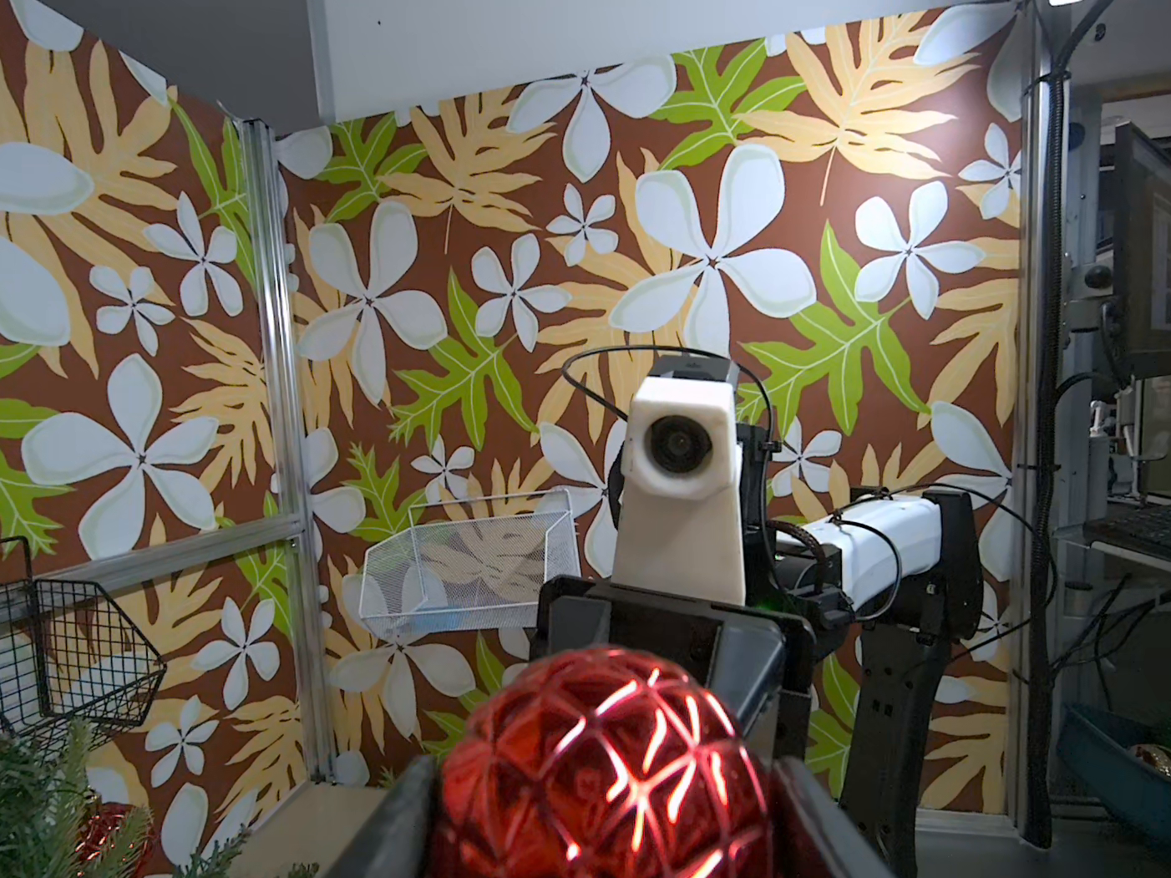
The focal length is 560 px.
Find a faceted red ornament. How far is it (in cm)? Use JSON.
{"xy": [601, 869], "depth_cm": 6.6}
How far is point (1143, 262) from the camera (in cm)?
51.8
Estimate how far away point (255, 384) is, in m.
0.836
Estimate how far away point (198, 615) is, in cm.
73.6
